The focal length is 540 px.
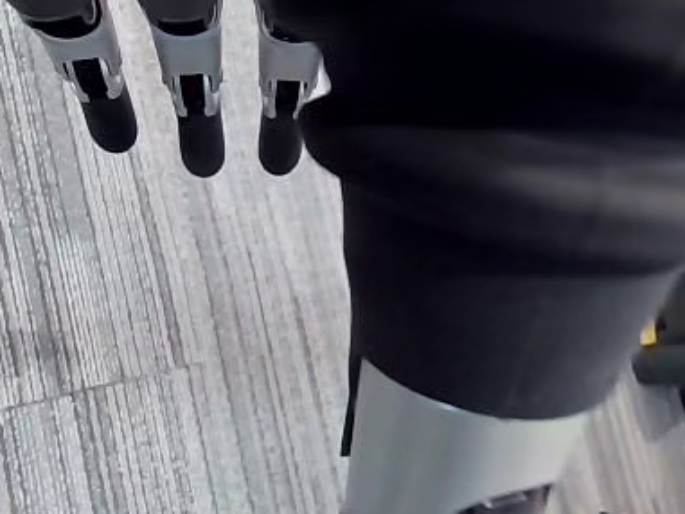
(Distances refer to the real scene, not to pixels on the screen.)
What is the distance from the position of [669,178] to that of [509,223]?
0.017m

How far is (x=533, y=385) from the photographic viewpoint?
8.3cm

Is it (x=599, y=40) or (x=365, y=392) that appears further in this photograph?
(x=365, y=392)

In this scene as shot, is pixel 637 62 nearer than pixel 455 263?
Yes

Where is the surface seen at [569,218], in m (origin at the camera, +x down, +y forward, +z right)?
(-0.005, 0.067, 0.027)

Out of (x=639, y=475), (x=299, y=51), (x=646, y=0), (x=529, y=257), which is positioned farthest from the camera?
(x=639, y=475)

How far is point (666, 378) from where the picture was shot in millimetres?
1001

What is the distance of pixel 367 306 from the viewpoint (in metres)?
0.081

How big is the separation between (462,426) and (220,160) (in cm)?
12.9

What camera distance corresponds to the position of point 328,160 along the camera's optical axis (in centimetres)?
7.0

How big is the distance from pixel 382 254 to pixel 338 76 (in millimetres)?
24

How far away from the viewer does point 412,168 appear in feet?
0.213

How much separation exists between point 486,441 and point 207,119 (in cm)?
12.1

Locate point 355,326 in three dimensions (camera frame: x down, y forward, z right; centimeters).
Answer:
(1.1, 8.7, 0.2)

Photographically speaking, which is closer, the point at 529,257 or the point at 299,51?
the point at 529,257

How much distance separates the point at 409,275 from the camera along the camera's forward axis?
3.02 inches

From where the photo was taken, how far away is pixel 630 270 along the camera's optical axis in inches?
2.89

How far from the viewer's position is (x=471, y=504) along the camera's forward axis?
9.1 cm

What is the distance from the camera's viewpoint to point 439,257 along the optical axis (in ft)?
0.249

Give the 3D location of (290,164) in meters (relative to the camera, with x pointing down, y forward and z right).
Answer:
(-0.031, 0.178, -0.018)

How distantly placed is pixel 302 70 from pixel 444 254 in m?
0.077

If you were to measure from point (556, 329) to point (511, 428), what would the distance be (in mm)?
19

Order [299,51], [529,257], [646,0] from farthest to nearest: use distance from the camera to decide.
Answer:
1. [299,51]
2. [529,257]
3. [646,0]
